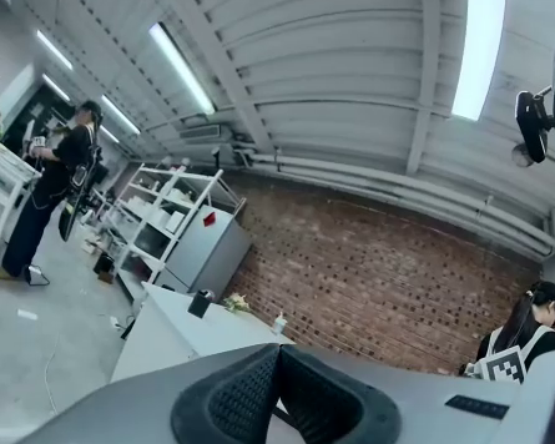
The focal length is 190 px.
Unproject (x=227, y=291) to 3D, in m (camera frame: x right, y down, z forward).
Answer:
(-0.617, 0.839, 2.153)

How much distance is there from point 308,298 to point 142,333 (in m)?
1.507

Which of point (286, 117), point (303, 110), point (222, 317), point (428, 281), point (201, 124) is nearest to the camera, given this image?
point (222, 317)

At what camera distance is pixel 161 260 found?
74.31 inches

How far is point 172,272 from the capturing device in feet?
5.910

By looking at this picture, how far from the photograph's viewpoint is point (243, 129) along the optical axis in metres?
2.846

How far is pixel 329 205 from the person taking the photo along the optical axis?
2322 mm

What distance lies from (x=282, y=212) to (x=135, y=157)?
18.024 feet

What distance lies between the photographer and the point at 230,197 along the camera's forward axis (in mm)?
2576

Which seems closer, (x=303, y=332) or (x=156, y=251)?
(x=303, y=332)

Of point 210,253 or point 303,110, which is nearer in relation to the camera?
point 210,253

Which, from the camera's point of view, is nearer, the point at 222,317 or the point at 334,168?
the point at 222,317

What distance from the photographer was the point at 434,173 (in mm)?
1771

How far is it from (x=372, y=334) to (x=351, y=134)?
83.55 inches

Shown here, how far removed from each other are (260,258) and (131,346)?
165.6 cm

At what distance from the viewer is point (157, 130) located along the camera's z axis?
3.944 m

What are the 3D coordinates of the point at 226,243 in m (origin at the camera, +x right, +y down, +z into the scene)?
(-0.537, 0.222, 1.925)

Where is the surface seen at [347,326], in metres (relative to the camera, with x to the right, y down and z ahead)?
(0.670, 0.970, 1.543)

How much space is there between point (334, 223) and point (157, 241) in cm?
251.0

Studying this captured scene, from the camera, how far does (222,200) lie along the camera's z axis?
2782 mm

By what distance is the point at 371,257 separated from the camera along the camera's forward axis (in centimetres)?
181.5

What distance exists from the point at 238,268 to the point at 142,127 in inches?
183.87

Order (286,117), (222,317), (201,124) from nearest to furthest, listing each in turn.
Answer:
(222,317), (286,117), (201,124)
